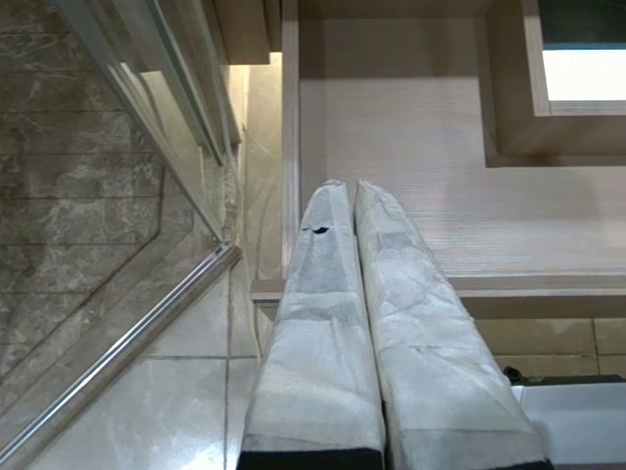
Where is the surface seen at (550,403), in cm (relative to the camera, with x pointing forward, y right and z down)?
(64.9, 26.3, 18.8)

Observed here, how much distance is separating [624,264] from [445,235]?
0.683ft

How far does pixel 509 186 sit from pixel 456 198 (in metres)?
0.065

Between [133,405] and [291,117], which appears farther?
[133,405]

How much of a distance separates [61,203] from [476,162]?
64.1cm

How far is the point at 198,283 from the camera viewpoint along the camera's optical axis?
2.873ft

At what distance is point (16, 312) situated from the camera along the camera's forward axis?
2.845 ft

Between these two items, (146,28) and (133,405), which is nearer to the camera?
(146,28)

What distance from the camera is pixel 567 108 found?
592 mm

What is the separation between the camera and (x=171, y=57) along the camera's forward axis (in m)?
0.586

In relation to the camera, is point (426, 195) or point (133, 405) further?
point (133, 405)

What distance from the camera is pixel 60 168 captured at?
0.930 meters

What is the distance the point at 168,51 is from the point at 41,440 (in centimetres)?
59.7

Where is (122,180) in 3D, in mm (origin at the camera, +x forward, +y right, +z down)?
(930, -314, -88)

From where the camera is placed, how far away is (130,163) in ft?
3.079

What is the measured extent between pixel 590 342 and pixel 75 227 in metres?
0.828

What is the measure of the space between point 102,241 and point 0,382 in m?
0.255

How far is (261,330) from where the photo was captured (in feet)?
2.917

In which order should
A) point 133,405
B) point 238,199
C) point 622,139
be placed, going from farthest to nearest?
1. point 238,199
2. point 133,405
3. point 622,139

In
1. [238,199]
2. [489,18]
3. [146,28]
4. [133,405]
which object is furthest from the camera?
[238,199]

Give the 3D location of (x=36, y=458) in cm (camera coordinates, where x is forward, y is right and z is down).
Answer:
(83.2, -40.6, 32.8)

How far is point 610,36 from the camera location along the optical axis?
783mm

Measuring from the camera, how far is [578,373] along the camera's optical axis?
34.95 inches
